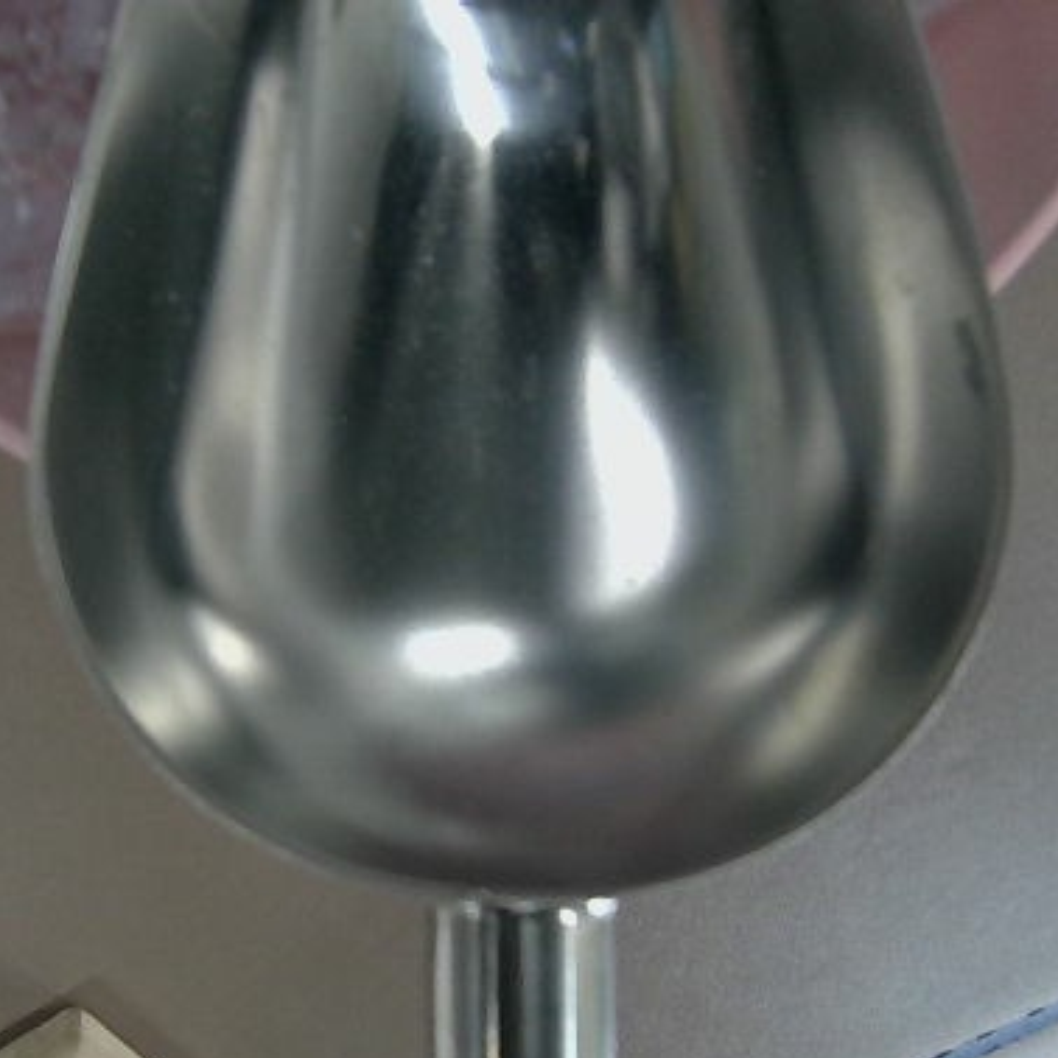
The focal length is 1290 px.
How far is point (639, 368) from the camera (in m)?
0.115
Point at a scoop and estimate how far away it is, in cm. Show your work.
Position in the image: (519, 421)
Edge pixels: (96, 671), (953, 671)
Span in pixels = 953 - 96 = 857 px
Real span: about 8.2 cm
Depth = focal length * real span / span in pixels = 1290 * 8.2 / 857 = 12.3 cm
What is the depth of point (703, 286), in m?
0.116
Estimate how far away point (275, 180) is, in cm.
11.6
